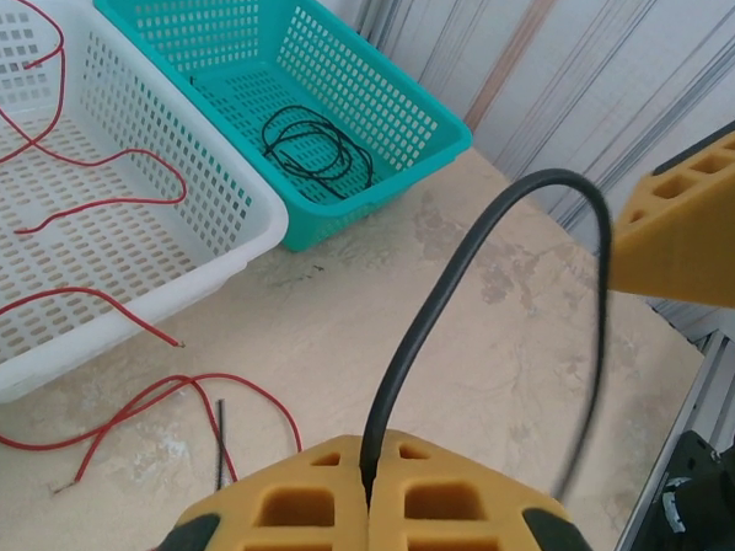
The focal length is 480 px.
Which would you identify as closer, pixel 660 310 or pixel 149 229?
pixel 149 229

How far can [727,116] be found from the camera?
1.858 feet

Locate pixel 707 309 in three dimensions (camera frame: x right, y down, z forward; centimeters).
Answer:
(47.4, 4.7, 66.5)

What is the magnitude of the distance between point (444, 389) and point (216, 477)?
21.9cm

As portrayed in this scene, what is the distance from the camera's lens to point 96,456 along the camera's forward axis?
12.94 inches

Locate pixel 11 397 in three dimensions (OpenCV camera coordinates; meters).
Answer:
(-0.236, 0.081, 0.312)

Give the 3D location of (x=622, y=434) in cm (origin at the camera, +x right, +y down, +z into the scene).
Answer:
(26.8, 16.7, 50.1)

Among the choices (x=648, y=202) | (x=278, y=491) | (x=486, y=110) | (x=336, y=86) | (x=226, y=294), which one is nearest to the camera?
(x=278, y=491)

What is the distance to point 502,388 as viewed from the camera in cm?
48.3

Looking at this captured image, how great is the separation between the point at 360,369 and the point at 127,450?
199 millimetres

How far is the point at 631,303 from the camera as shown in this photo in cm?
63.7

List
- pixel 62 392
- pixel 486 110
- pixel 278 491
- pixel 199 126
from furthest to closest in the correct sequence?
pixel 486 110
pixel 199 126
pixel 62 392
pixel 278 491

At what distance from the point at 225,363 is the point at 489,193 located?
1.450 feet

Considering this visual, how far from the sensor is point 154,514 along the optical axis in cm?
32.1

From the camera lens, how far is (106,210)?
43.9 centimetres

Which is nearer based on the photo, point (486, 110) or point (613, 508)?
point (613, 508)

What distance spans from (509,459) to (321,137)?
431 millimetres

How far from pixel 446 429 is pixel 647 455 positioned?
0.23 m

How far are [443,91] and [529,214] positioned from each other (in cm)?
27.4

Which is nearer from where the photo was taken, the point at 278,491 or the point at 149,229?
the point at 278,491

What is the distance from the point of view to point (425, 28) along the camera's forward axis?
775 millimetres

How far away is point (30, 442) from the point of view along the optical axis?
32.0 cm

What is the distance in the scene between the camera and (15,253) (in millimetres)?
386
